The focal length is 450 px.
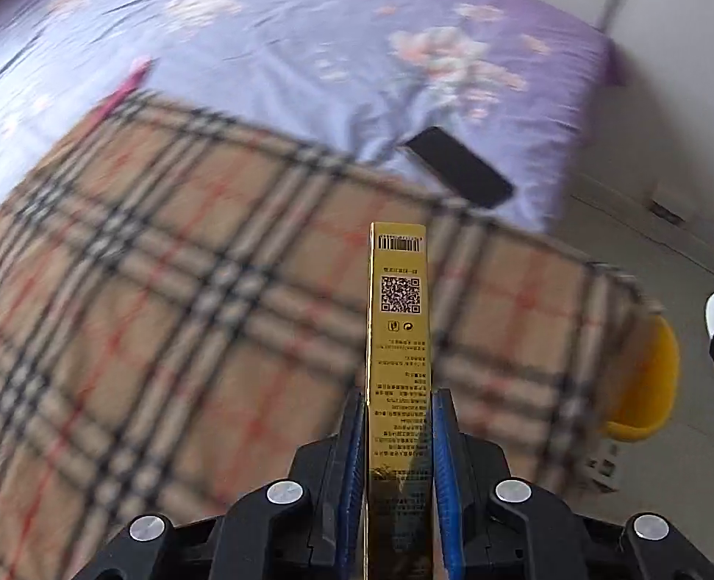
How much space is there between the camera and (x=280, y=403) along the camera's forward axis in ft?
0.611

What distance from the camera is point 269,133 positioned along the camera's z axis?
0.864ft

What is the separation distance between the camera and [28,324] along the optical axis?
20.9cm

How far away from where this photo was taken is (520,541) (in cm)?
6.5

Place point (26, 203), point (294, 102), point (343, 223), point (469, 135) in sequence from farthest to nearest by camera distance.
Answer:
point (294, 102) > point (469, 135) > point (26, 203) > point (343, 223)

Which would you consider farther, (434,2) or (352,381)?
(434,2)

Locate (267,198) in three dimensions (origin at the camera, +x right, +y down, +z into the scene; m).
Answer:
(-0.049, -0.050, 0.239)

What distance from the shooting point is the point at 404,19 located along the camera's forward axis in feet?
2.517

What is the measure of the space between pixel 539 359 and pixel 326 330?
9.7cm

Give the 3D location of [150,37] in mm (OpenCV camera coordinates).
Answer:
(-466, -549, 806)

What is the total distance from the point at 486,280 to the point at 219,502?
157mm

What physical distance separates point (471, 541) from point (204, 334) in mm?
165

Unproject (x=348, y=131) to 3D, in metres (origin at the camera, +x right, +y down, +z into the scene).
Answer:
(-0.014, -0.227, 0.624)

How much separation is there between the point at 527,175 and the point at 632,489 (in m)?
0.761

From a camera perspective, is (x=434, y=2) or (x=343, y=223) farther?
(x=434, y=2)

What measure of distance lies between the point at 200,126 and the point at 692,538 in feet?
4.040

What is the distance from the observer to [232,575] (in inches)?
2.16

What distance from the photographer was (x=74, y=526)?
6.23 inches

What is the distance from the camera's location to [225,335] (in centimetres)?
20.2

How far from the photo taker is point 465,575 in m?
0.062

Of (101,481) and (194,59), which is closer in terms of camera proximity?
(101,481)

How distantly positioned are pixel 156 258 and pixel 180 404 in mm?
82

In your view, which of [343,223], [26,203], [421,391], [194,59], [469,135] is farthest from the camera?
[194,59]
